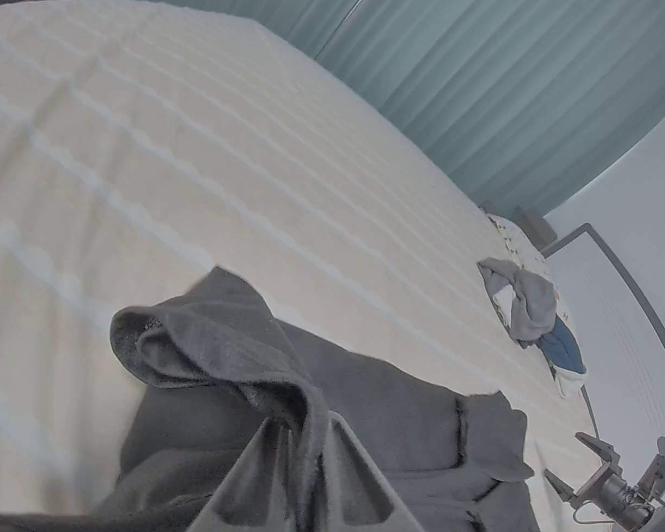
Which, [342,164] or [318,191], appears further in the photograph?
[342,164]

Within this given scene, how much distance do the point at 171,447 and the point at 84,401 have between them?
0.050m

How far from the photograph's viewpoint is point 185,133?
0.847ft

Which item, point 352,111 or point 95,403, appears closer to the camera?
point 95,403

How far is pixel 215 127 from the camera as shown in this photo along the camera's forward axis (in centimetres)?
29.9

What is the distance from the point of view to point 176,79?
30.6cm

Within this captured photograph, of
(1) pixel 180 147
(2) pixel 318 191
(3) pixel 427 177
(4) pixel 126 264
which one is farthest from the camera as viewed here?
(3) pixel 427 177

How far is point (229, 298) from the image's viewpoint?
0.175m

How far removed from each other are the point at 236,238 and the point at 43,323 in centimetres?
15.3

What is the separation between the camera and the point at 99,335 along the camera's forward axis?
119 millimetres

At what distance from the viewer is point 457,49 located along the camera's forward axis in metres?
1.151

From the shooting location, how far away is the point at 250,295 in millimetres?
194

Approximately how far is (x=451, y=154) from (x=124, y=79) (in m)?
1.642

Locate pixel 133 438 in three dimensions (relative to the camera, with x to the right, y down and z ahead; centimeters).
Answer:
(-9.4, 8.4, 10.3)

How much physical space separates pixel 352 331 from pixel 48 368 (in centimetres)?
22.6

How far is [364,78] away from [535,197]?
131.3 centimetres

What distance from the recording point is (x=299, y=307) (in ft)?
0.754

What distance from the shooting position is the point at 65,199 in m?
0.141

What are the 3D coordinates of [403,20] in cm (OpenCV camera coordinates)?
(37.4, -118.5, 109.8)

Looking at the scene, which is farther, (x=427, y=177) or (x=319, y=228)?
(x=427, y=177)

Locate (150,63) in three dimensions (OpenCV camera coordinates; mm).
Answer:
(-243, -283, 290)

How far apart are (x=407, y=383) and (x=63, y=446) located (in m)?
0.256

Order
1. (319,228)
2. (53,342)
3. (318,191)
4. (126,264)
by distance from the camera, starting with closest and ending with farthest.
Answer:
(53,342) < (126,264) < (319,228) < (318,191)
